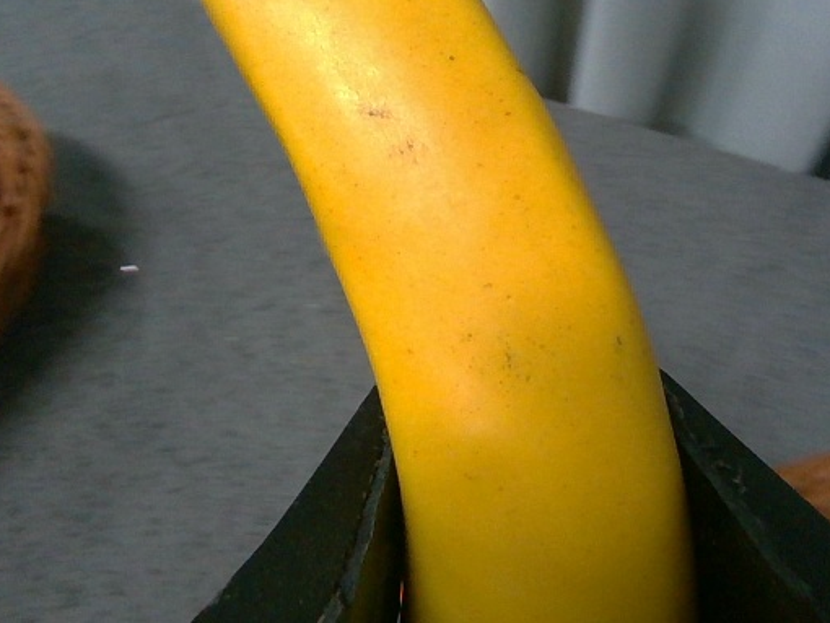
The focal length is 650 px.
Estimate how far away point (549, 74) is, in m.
0.456
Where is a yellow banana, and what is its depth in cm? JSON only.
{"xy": [446, 235], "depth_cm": 7.3}
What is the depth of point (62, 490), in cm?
27.4
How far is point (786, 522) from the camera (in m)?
0.067
